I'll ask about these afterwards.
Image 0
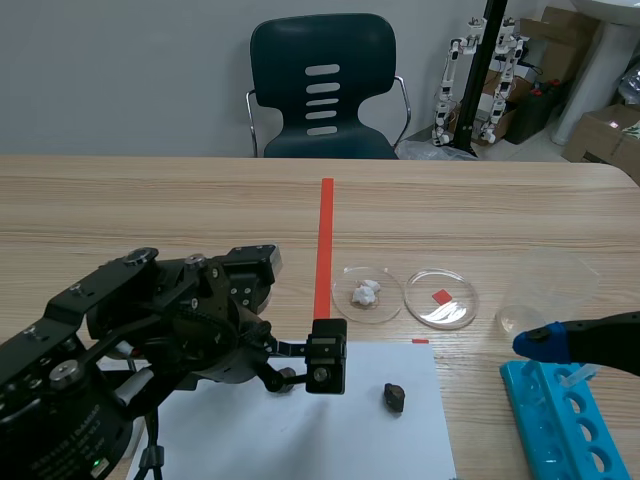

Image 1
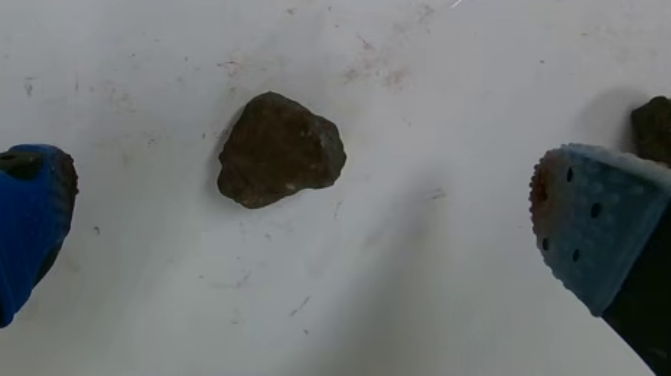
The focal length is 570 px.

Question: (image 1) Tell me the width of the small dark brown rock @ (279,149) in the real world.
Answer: I'd estimate 0.026 metres.

